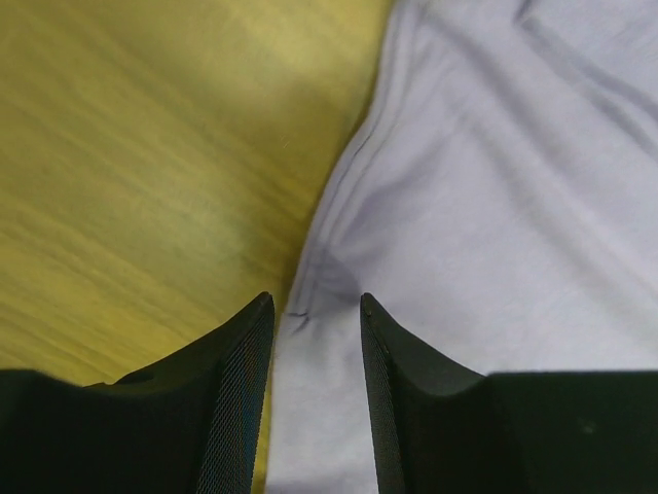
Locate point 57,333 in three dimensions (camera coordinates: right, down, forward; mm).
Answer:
(-115, 34, 167)

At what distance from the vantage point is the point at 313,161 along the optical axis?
152 mm

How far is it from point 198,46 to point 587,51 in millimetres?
137

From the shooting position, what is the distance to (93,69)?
0.137 m

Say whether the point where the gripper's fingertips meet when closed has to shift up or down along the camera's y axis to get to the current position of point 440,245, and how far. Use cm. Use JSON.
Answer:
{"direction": "up", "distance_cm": 2.1}

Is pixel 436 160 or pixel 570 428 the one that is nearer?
pixel 570 428

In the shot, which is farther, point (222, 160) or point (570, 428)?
point (222, 160)

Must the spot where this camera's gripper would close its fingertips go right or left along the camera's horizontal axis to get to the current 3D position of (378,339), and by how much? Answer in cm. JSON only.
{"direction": "right", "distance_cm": 1.8}

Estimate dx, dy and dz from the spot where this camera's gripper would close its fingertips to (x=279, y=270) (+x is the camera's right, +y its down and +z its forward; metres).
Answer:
(-0.015, -0.011, 0.015)

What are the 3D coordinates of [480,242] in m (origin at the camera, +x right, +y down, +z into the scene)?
(0.061, -0.004, 0.165)

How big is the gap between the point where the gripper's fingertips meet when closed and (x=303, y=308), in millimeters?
22

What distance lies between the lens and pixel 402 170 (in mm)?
154

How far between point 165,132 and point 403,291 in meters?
0.112

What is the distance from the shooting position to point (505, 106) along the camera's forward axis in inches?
5.77

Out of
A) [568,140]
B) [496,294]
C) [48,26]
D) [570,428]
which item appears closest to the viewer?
[570,428]

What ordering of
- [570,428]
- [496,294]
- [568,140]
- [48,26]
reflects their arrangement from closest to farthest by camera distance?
[570,428]
[48,26]
[568,140]
[496,294]

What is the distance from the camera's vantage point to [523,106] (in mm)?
147

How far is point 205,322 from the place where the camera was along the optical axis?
17.0cm

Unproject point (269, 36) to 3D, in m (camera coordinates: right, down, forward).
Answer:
(-0.021, -0.074, 0.137)

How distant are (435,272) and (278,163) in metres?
0.078

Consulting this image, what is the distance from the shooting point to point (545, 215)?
16.2cm

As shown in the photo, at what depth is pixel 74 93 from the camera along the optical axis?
13.8 cm

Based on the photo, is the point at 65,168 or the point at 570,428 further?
the point at 65,168

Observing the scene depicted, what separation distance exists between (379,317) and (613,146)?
11.7 centimetres

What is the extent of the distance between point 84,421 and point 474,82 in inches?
5.89

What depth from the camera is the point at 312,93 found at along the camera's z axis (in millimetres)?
144

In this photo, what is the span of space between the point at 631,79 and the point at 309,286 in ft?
0.468
